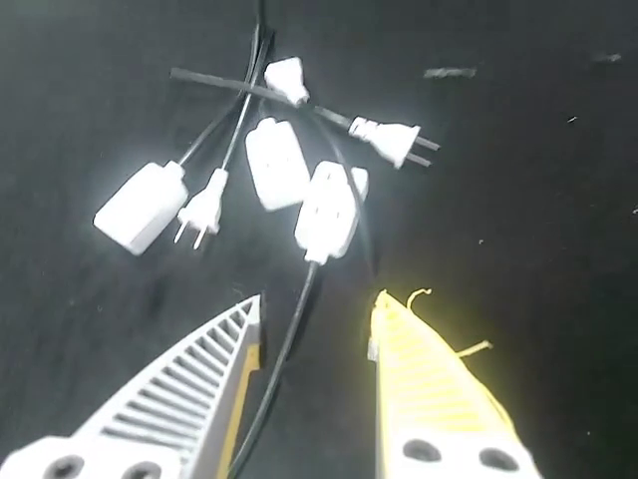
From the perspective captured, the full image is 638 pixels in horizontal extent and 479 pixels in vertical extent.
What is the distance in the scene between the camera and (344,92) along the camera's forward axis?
11.52 inches

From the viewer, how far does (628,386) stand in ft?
0.686

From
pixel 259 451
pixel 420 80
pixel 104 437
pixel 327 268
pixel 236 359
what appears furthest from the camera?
pixel 420 80

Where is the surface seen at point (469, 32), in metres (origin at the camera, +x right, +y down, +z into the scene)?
(0.106, -0.132, 0.299)

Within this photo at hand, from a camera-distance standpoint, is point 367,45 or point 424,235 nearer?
point 424,235

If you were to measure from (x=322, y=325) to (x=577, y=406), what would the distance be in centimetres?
12.4

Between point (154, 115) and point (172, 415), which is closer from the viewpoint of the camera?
point (172, 415)

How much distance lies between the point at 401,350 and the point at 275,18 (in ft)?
0.941

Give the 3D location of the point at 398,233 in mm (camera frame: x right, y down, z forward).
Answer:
(51, 0, 251)

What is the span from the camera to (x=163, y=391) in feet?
0.294

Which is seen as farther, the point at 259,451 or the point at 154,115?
the point at 154,115

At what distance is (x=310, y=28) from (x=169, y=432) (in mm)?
297

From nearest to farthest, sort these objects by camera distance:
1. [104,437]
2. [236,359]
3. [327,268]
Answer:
[104,437]
[236,359]
[327,268]

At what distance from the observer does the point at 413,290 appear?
0.238 metres

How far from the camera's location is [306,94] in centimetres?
27.8

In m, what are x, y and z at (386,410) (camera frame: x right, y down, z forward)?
(0.015, 0.035, 0.089)

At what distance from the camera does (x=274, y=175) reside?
251 mm

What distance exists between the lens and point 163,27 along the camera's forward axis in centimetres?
33.3

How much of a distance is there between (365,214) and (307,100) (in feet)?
0.320

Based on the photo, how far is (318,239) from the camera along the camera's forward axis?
0.779 ft

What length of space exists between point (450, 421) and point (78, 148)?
30.2 cm

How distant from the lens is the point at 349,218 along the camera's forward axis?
0.236 metres

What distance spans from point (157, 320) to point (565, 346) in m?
0.210
